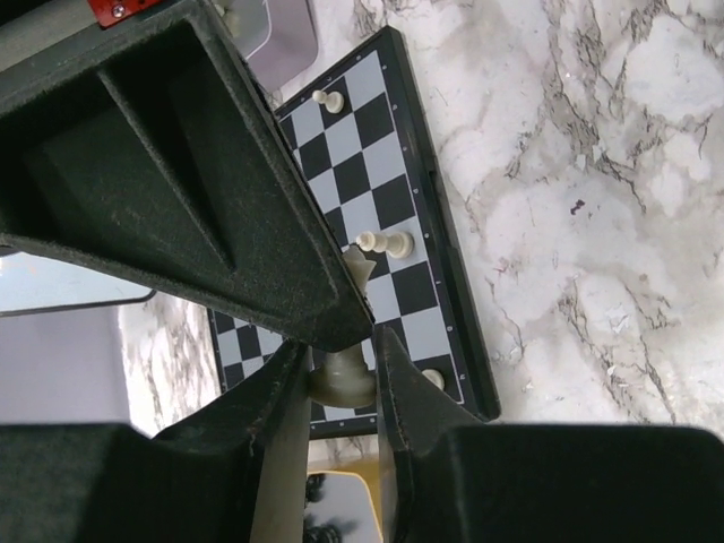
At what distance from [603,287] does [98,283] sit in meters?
0.502

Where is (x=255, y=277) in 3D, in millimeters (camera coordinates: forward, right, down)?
(116, -25, 1)

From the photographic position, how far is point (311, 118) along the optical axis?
1.307ft

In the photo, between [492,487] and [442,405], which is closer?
[492,487]

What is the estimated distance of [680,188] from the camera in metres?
0.248

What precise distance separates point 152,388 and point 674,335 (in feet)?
1.864

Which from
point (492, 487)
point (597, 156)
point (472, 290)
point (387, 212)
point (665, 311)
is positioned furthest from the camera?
point (387, 212)

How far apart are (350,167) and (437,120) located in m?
0.074

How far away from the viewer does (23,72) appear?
10.0 centimetres

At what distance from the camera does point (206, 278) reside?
0.116m

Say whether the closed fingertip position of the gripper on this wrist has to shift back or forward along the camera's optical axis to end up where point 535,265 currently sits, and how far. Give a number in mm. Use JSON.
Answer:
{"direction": "forward", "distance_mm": 148}

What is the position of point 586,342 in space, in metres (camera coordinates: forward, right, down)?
(0.278, 0.129, 0.041)

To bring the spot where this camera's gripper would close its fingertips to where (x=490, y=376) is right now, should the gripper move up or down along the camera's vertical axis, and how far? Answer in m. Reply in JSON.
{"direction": "down", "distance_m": 0.047}

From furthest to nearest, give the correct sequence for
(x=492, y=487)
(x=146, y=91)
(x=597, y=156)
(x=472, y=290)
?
1. (x=472, y=290)
2. (x=597, y=156)
3. (x=146, y=91)
4. (x=492, y=487)

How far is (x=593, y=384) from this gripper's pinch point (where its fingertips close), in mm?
192

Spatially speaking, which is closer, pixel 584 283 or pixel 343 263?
pixel 343 263

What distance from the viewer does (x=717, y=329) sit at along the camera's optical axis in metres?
0.238

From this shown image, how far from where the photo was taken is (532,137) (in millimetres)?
298

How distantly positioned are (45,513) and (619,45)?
318 mm

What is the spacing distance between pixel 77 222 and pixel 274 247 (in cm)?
4.6

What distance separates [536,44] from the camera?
296 mm

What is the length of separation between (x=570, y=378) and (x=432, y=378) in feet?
0.275

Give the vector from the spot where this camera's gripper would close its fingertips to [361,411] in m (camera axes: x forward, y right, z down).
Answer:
(0.218, 0.005, 0.084)

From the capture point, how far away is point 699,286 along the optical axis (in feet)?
0.796

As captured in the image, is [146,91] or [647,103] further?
[647,103]

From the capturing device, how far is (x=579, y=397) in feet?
0.918

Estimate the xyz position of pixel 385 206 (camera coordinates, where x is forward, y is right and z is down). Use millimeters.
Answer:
(350, 17, -46)
